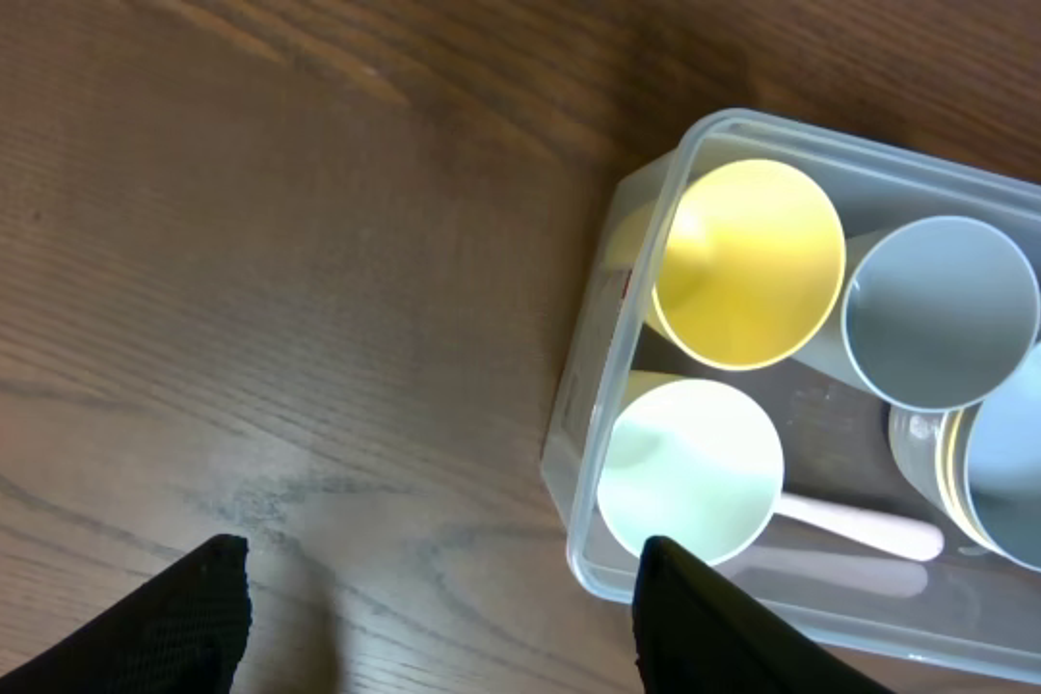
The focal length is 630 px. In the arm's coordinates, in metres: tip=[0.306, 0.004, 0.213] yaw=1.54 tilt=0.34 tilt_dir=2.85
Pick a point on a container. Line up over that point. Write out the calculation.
Container: at (922, 615)
Going straight down, the gripper lands at: (392, 359)
Error right in the picture ≈ 0.249 m
Error up in the picture ≈ -0.115 m
Picture right, in the arm's axes = (cos(yaw), sin(yaw)) = (cos(1.54), sin(1.54)) = (0.031, 1.000)
Picture up, in the arm's axes = (-sin(yaw), cos(yaw)) = (-1.000, 0.031)
Move = error right * picture right + error up * picture up = 0.249 * (0.031, 1.000) + (-0.115) * (-1.000, 0.031) = (0.123, 0.245) m
Goal = tip + move = (0.306, 0.004) + (0.123, 0.245) = (0.429, 0.249) m
Distance to move = sqrt(0.123^2 + 0.245^2) = 0.274 m
Lined up before moving (within 0.02 m)? 0.274 >= 0.02, so no
